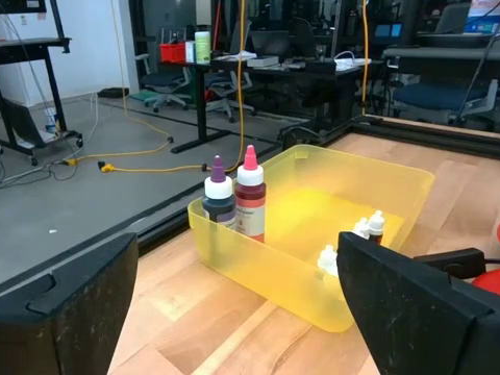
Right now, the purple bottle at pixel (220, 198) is 8.9 in from the gripper tips.
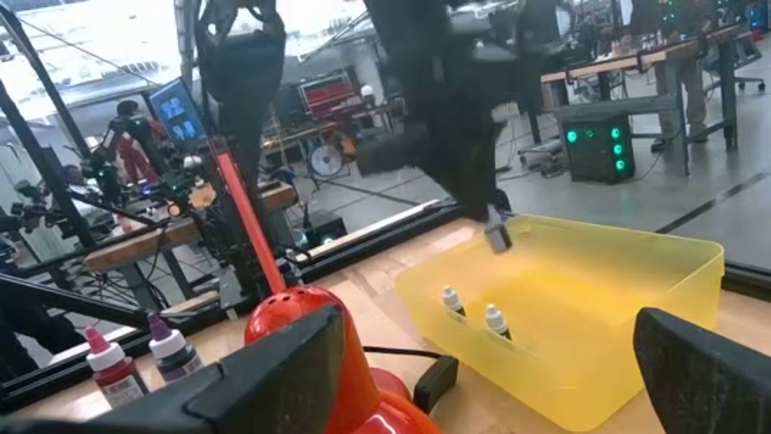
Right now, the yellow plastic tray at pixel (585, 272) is 16.0 in from the gripper tips.
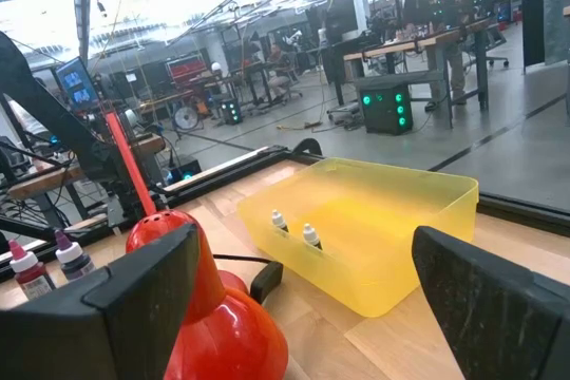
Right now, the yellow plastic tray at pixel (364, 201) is 16.6 in from the gripper tips.
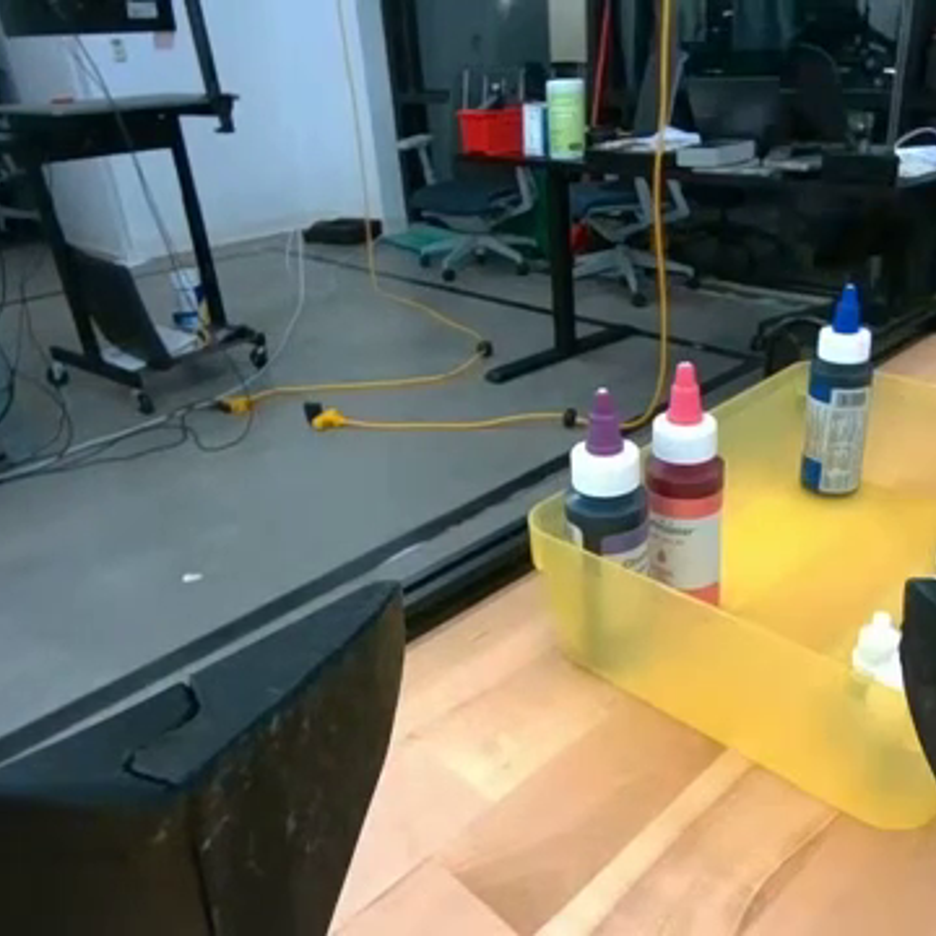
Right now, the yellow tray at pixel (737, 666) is 8.0 in from the gripper tips.
